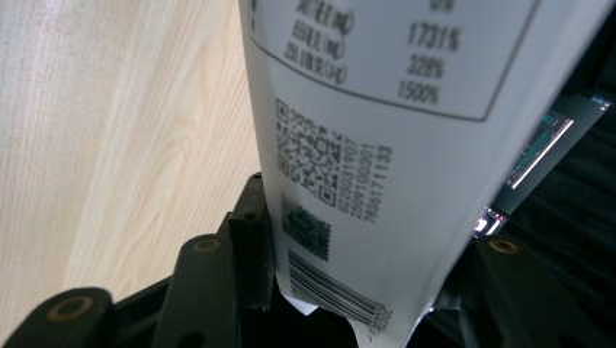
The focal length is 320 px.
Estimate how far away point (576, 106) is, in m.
0.97
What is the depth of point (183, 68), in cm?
21.3
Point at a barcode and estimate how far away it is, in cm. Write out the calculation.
Location: (317, 289)
Edges: (291, 272), (385, 328)
Size in the image = √((385 - 291)² + (328 - 272)²) = 109 px
Actual size ≈ 3.0 cm
Depth = focal length · actual size / size in the image = 320 · 3.0 / 109 = 8.8 cm
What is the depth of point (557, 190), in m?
1.40
